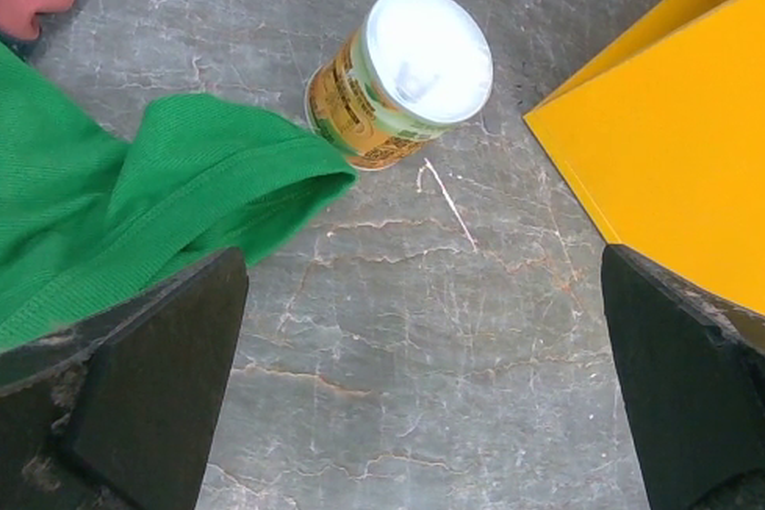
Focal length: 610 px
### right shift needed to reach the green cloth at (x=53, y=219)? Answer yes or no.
No.

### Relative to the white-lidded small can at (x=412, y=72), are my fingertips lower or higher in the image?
Lower.

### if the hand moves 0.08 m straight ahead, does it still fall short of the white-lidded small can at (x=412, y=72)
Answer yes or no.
Yes.

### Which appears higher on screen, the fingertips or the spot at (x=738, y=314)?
The fingertips.

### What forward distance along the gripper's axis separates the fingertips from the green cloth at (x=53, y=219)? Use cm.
Approximately 6.8 cm.

